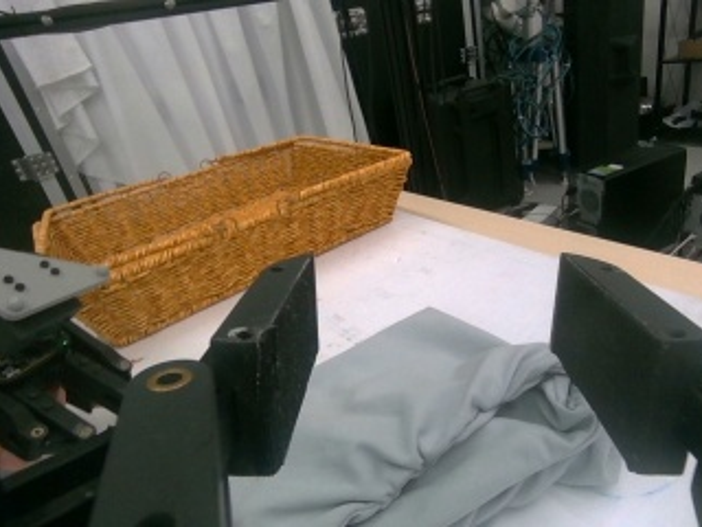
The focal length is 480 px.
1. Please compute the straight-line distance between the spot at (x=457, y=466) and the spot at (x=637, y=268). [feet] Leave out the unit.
0.9
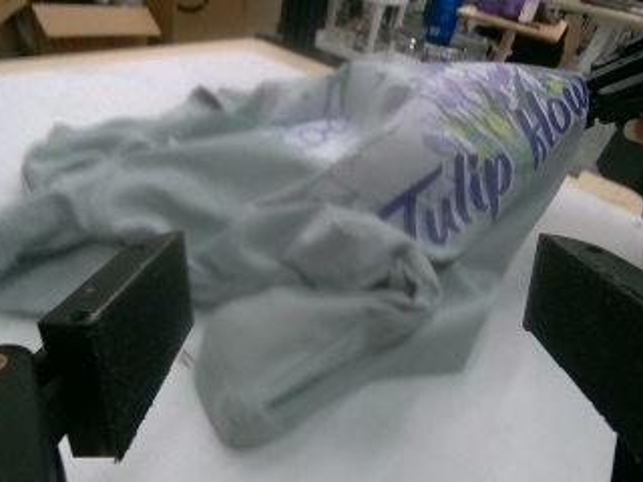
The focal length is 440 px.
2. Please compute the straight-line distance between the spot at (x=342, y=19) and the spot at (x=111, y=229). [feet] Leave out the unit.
11.3
